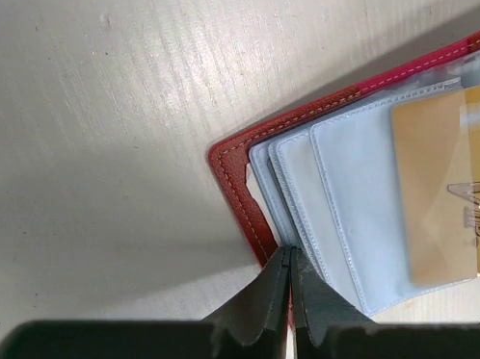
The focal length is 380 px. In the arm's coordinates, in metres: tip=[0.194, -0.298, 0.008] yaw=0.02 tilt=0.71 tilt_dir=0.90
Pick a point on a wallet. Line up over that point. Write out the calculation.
Wallet: pixel (228, 155)
Spot straight below the gripper: (285, 252)
Gap right in the image ≈ -0.021 m
Gap up in the image ≈ 0.042 m
Image right, in the arm's axes = (cos(yaw), sin(yaw)) = (cos(0.02), sin(0.02)) = (1.000, 0.020)
Image up, in the arm's axes = (-sin(yaw), cos(yaw)) = (-0.020, 1.000)
Move = gap right × image right + gap up × image up = -0.021 × (1.000, 0.020) + 0.042 × (-0.020, 1.000) = (-0.022, 0.042) m
Goal = tip + move = (0.194, -0.298) + (-0.022, 0.042) = (0.172, -0.256) m
Distance to move = √((-0.022)² + 0.042²) = 0.047 m
Lined up to begin with (within 0.02 m)? 0.047 ≥ 0.02, so no
